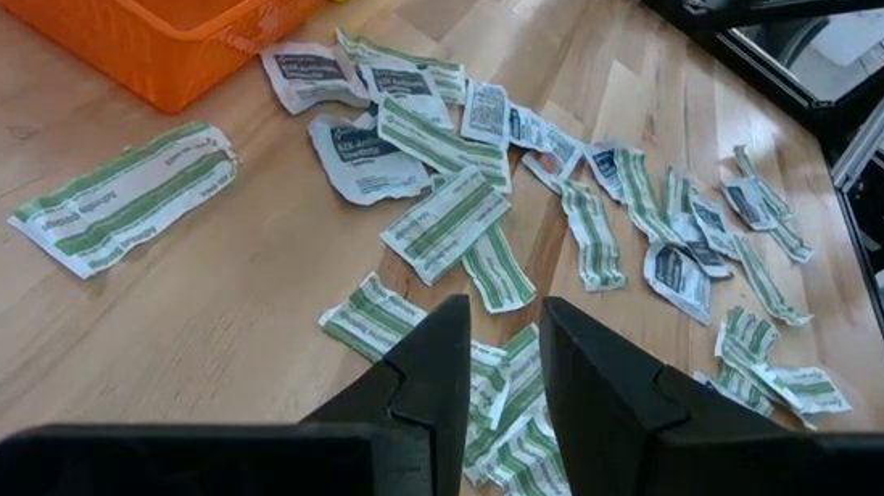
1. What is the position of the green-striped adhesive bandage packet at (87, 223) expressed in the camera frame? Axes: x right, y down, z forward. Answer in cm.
(-13.7, -0.5, 19.2)
